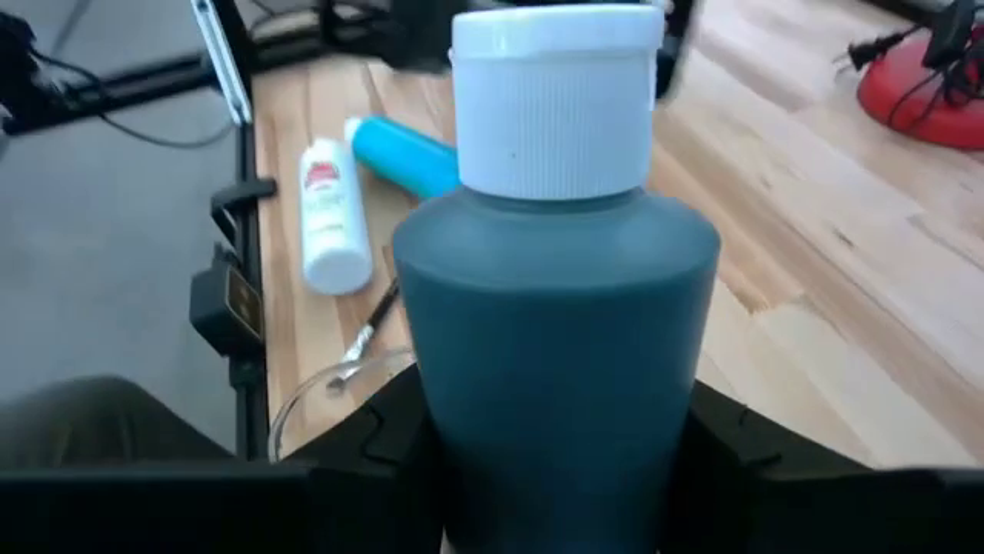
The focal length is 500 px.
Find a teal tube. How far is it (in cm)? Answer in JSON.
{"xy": [408, 159], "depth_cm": 41.6}
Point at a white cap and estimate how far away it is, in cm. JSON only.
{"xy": [551, 62], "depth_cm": 5.8}
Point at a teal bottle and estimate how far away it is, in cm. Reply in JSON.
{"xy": [558, 262], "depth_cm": 6.0}
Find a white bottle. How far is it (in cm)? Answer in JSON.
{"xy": [335, 251], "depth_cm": 34.9}
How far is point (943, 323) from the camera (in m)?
0.313
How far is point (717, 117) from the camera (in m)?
0.478
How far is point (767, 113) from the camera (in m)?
0.475
